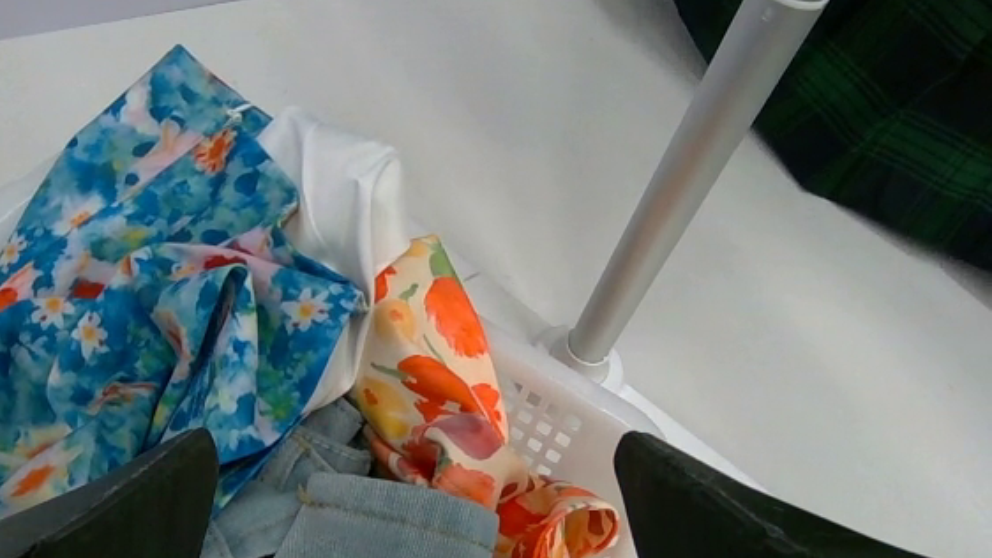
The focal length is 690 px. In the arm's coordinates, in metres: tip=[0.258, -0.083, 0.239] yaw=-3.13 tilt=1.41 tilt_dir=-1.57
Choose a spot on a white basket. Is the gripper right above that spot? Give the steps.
White basket: at (571, 424)
Going straight down, the gripper lands at: (402, 556)
Gap right in the image ≈ 0.076 m
Gap up in the image ≈ 0.076 m
Image right, in the arm's axes = (cos(yaw), sin(yaw)) = (cos(-3.13), sin(-3.13)) = (-1.000, -0.012)
Image up, in the arm's axes = (-sin(yaw), cos(yaw)) = (0.012, -1.000)
Move = gap right * image right + gap up * image up = 0.076 * (-1.000, -0.012) + 0.076 * (0.012, -1.000) = (-0.075, -0.077) m
New position = tip + move = (0.258, -0.083) + (-0.075, -0.077) = (0.183, -0.160) m
Distance to move = sqrt((-0.075)^2 + (-0.077)^2) = 0.107 m
Lined up (within 0.02 m)? 0.107 >= 0.02, so no
